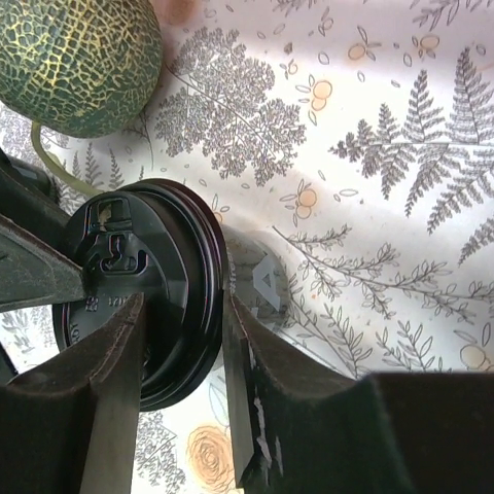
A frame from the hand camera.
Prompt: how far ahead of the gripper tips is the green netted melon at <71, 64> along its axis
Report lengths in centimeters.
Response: 13.9

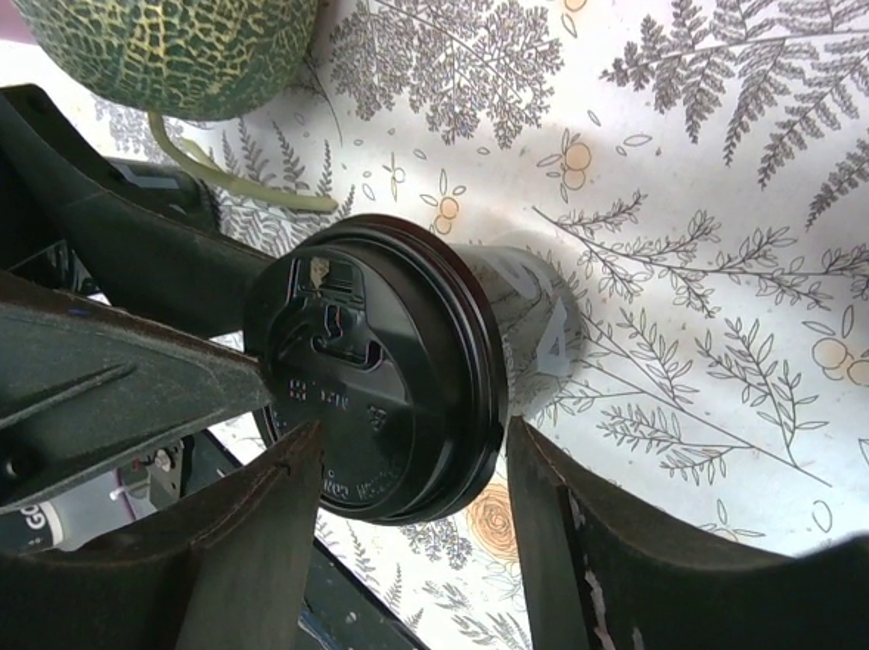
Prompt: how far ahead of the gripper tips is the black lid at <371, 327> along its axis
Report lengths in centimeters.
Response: 1.7

